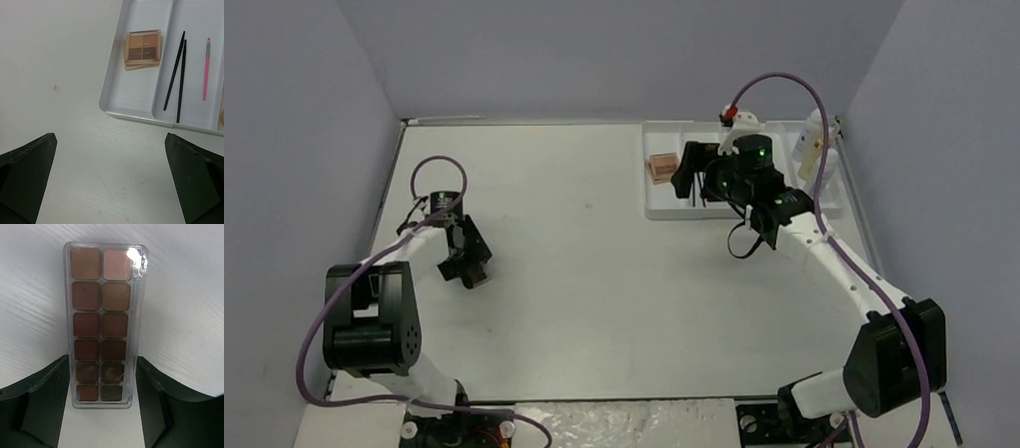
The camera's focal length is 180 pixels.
* **the tray near x=118, y=100 left/right of gripper:** Right
* **the tray near x=118, y=100 along-axis offset from the jaw tips:** 0.17m
